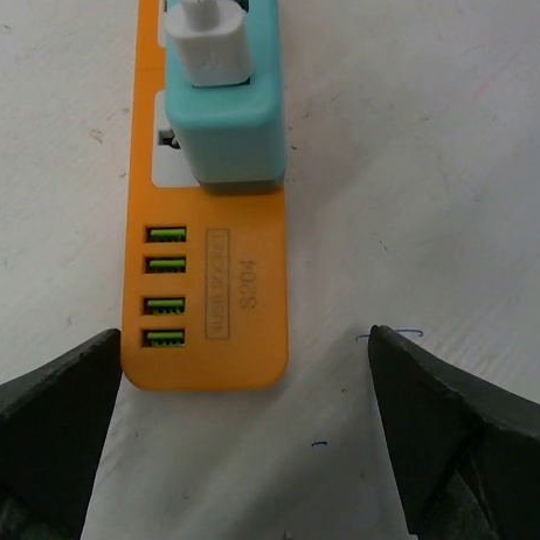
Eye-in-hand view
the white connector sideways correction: 0.4 cm left
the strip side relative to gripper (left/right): left
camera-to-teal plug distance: 9.5 cm
